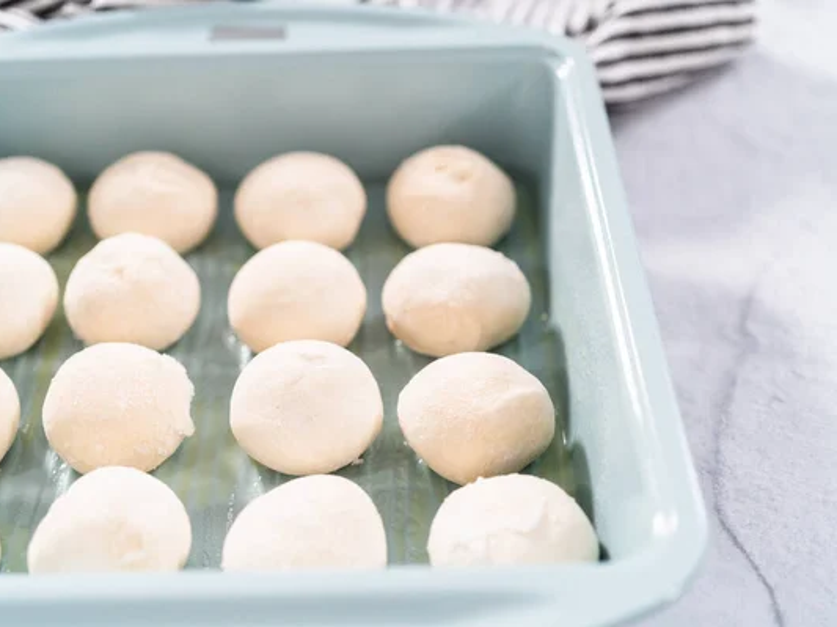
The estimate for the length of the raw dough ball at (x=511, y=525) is 1.8 inches.
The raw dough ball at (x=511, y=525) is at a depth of 18.2 inches.
